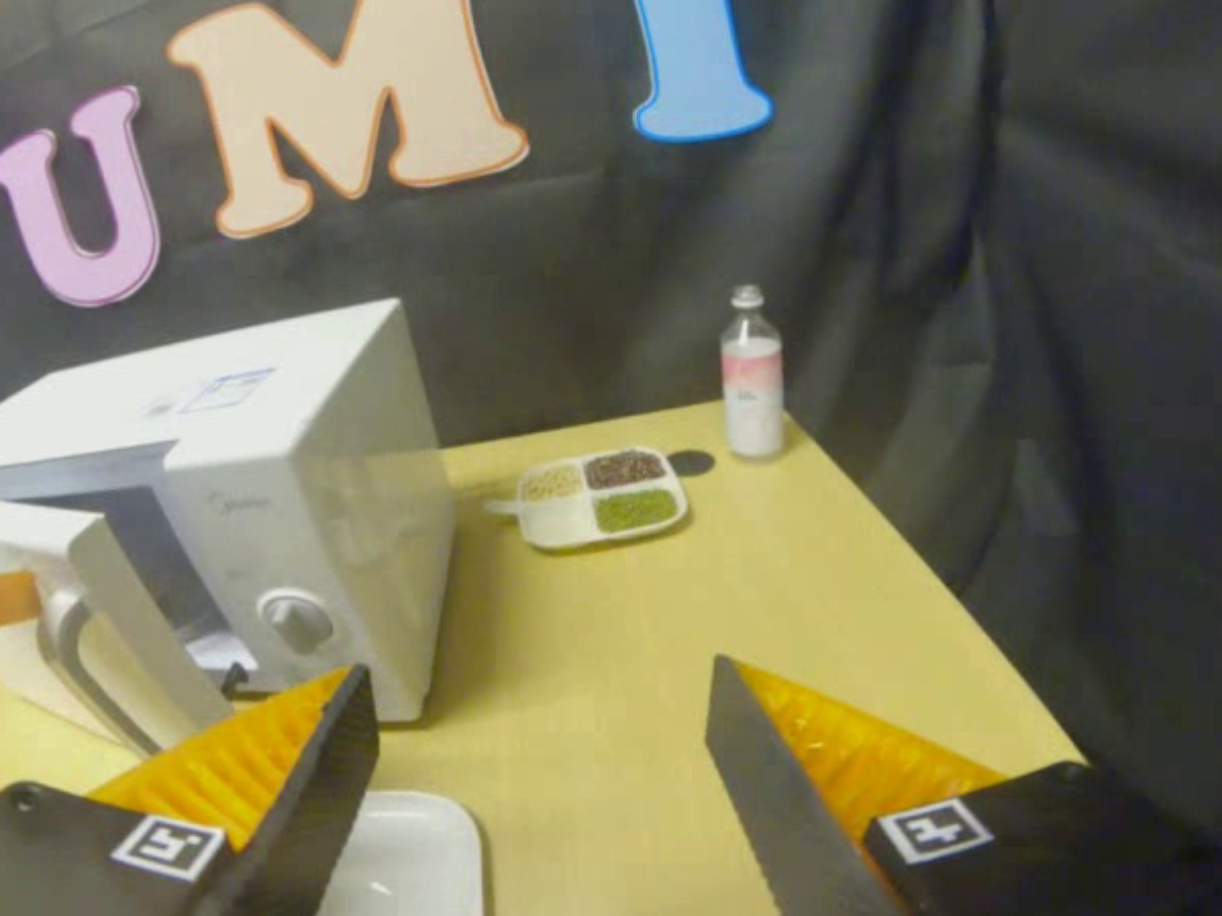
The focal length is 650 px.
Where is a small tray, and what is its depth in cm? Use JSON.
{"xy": [594, 500], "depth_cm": 63.2}
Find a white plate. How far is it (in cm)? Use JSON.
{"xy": [402, 874], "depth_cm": 28.2}
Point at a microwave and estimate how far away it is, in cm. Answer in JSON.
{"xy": [243, 470], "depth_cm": 30.7}
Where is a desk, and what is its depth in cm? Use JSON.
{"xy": [631, 615], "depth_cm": 48.1}
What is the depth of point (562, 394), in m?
0.793
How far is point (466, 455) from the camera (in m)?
0.792
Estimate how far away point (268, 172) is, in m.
0.657
